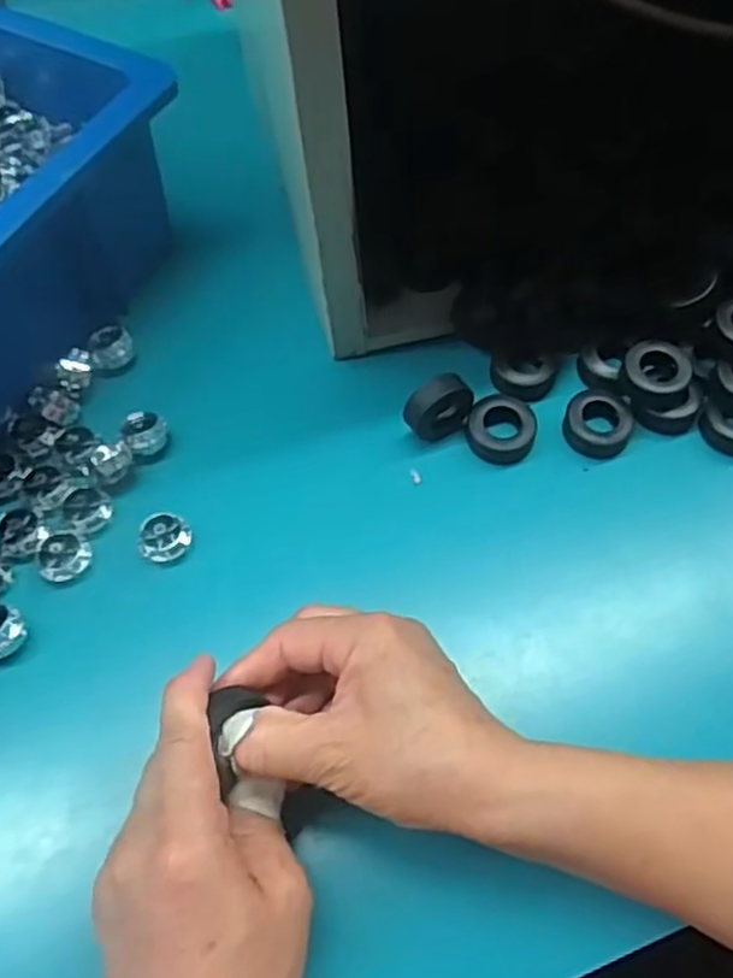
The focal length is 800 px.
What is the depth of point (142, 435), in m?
0.41
